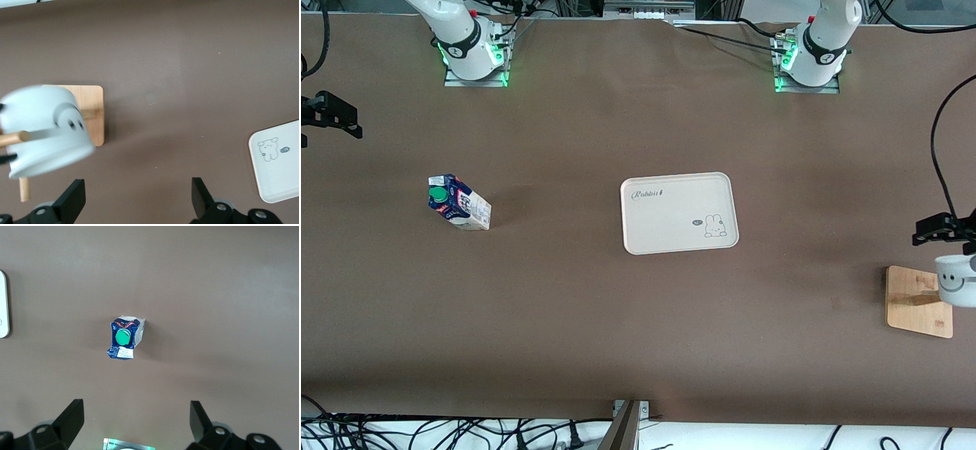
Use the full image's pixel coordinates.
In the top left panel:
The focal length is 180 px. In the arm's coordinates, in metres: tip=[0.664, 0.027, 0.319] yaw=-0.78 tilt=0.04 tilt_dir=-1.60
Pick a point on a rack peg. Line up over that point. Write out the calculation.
Rack peg: at (14, 138)
Where the gripper would land: (143, 122)
Offset right in the image ≈ -0.114 m
Offset up in the image ≈ 0.041 m (measured in the arm's xy plane; from this camera angle, the point appears below the landing spot)
Image right, in the arm's axes = (cos(yaw), sin(yaw)) = (cos(-0.78), sin(-0.78)) = (0.711, -0.703)
Image up, in the arm's axes = (-sin(yaw), cos(yaw)) = (0.703, 0.711)
Move = offset right × image right + offset up × image up = -0.114 × (0.711, -0.703) + 0.041 × (0.703, 0.711) = (-0.052, 0.109) m
Goal = tip + move = (0.664, 0.027) + (-0.052, 0.109) = (0.612, 0.136) m
Length of the move = √((-0.052)² + 0.109²) = 0.121 m
Already lined up (within 0.02 m)? 0.121 ≥ 0.02, so no
